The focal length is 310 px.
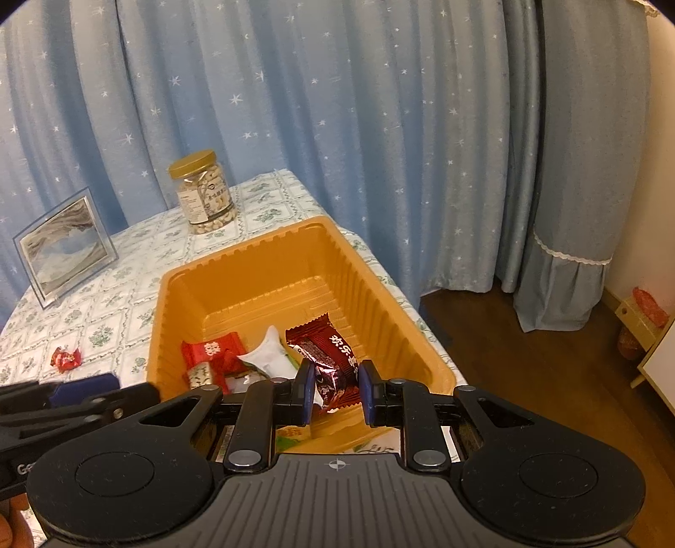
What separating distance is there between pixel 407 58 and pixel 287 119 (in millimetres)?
392

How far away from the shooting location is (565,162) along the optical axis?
732 mm

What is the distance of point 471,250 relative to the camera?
1233 mm

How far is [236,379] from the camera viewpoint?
26.7 centimetres

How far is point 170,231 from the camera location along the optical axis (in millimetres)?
595

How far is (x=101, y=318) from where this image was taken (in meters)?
0.40

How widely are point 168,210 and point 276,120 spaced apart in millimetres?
361

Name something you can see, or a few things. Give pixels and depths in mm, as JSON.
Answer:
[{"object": "dark red snack pack", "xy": [325, 358], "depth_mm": 141}, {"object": "white pack", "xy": [270, 352], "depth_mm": 274}, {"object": "small silver-wrapped sweet", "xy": [200, 375], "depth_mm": 230}, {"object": "table", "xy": [109, 295], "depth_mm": 446}]

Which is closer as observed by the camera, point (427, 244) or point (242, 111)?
point (242, 111)

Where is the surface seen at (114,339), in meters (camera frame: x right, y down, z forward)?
(-0.312, 0.066, 0.361)

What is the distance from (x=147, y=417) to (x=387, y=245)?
103.1cm

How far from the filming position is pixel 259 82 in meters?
0.61

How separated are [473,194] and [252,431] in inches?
47.63

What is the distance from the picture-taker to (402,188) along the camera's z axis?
881 mm

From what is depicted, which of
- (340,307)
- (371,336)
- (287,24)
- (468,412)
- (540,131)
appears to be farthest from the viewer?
(540,131)

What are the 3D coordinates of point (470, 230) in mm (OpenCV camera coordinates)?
(538, -250, 1176)

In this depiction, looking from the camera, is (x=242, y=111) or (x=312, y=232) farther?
(x=242, y=111)

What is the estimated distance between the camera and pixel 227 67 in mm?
581
